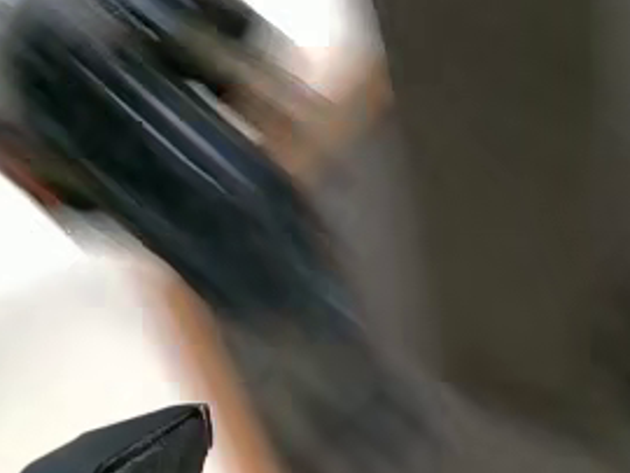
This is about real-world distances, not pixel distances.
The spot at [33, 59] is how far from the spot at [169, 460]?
Estimated: 10.6 centimeters.

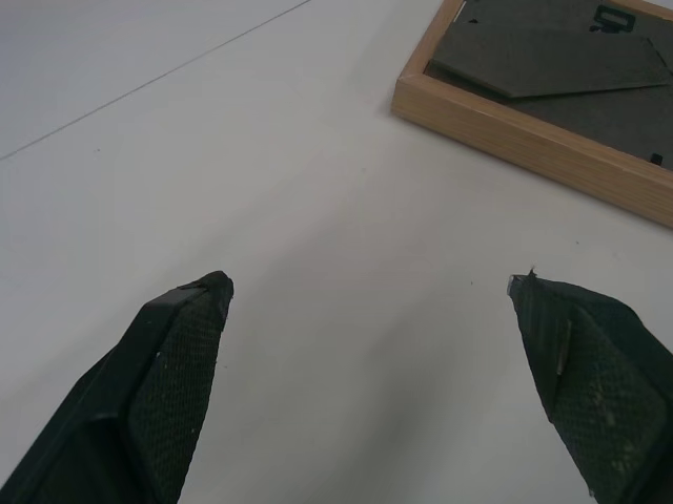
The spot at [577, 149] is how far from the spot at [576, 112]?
Estimated: 2.4 centimeters.

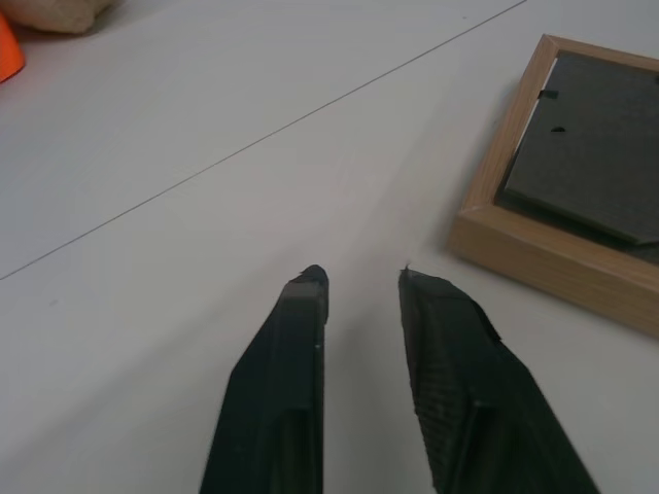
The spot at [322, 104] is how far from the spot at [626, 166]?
Estimated: 13.1 centimeters.

